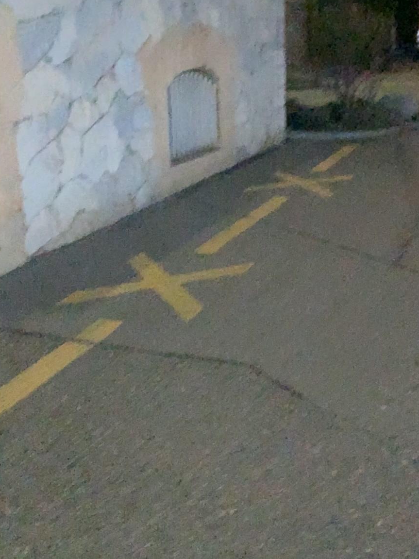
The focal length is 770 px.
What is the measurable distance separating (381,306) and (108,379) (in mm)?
1557

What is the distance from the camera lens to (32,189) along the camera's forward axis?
4.95m

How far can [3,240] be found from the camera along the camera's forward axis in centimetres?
476

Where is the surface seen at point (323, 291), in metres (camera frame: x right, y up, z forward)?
(0.64, -0.07, 4.31)

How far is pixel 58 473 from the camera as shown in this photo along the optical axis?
2.71 m

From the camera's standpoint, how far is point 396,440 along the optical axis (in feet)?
9.30

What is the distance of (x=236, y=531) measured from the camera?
2.39 m

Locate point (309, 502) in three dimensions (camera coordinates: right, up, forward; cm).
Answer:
(32, -72, 251)

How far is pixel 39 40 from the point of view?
188 inches

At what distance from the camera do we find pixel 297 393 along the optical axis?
322 centimetres

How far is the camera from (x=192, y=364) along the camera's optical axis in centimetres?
352

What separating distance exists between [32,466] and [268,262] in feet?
7.69

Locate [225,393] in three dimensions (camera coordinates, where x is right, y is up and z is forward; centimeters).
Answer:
(7, -47, 325)

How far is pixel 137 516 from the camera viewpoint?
247 cm
